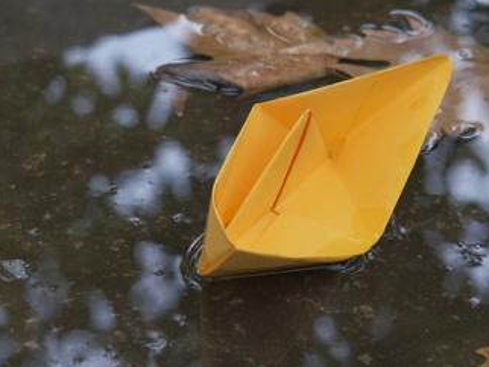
The camera's distance to the yellow paper boat located at (319, 170) comes out to 90 centimeters.
Seen from the camera, point (182, 331) lies at a depth of 85 centimeters.
A string stretched from point (451, 238) to the yellow paper boat located at (319, 170) would measure 9 centimeters.
The actual distance between point (210, 291) and point (132, 255) is close to 5 centimeters.
Looking through the camera, point (210, 291) is about 87 centimeters away.
The distance between the lens and point (132, 255) is 89 centimeters.
The camera depth at point (451, 238) is 91 centimeters.
